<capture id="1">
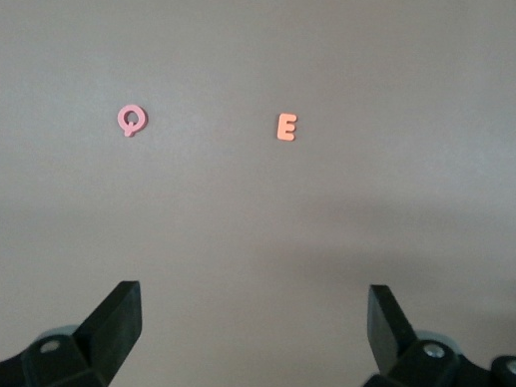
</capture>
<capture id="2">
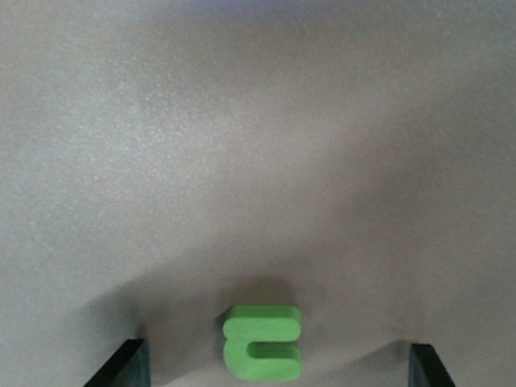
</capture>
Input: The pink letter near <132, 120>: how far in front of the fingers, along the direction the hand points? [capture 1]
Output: The pink letter near <132, 120> lies ahead of the gripper tips, along the gripper axis, by 31.7cm.
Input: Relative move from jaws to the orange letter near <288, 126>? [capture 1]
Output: In gripper coordinates, the offset from the fingertips to the orange letter near <288, 126> is 2.0cm to the right, 7.1cm up and 32.1cm forward.
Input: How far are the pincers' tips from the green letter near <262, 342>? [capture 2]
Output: Distance from the claw tips to the green letter near <262, 342> is estimated at 2.3cm.
